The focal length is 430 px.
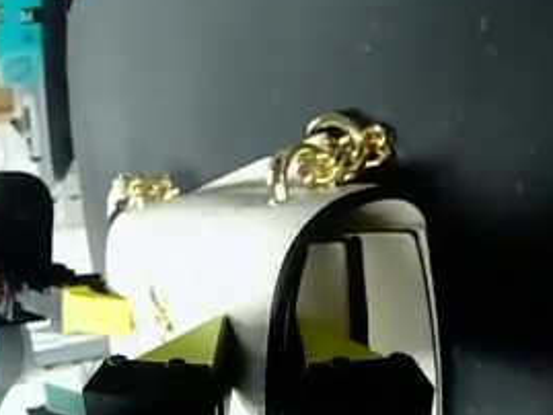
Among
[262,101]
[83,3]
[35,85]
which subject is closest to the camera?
[262,101]

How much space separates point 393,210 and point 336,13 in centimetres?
7.0

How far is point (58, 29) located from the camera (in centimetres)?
119.3

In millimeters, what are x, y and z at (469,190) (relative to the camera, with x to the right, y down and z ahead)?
(50, -3, 105)

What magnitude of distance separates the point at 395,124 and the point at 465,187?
0.029m

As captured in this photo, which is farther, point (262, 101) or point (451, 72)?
point (262, 101)

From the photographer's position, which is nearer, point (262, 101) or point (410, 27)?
point (410, 27)

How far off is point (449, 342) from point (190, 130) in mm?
185

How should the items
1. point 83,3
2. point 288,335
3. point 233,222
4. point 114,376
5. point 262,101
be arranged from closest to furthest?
point 114,376, point 288,335, point 233,222, point 262,101, point 83,3

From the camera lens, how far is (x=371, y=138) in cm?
12.5

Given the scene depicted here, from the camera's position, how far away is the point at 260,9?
0.169 metres

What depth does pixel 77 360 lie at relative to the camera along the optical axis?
1.662 meters

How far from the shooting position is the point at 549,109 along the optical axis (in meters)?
0.082

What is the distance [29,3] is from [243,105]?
53.58 inches

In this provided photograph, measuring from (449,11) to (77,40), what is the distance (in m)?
0.632

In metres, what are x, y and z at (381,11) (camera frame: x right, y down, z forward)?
(0.032, -0.057, 0.117)

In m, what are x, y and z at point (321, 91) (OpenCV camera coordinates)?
(0.016, -0.040, 0.147)

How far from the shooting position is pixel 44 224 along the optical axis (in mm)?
308

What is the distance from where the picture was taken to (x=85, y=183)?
63.3 centimetres

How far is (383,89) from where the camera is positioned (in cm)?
12.4

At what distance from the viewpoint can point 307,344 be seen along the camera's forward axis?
9.3 centimetres

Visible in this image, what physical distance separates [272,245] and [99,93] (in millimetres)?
445

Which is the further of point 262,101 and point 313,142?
point 262,101
